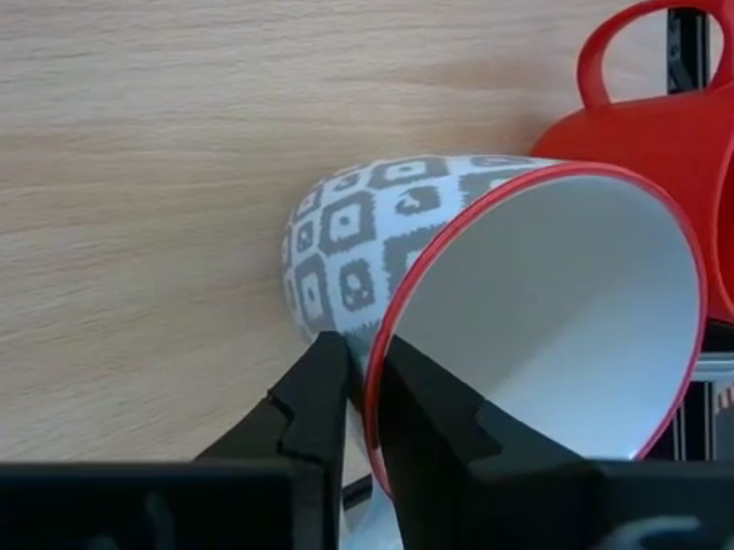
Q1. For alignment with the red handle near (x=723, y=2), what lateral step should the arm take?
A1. right: 135 millimeters

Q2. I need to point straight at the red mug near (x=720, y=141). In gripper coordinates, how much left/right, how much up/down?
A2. right: 122 millimeters, up: 36 millimeters

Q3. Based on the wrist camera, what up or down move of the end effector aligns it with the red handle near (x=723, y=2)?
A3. up: 80 millimeters

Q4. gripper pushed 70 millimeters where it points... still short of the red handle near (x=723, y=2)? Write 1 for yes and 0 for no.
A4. 1

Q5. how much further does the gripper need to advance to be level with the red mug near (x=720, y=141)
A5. 75 millimeters

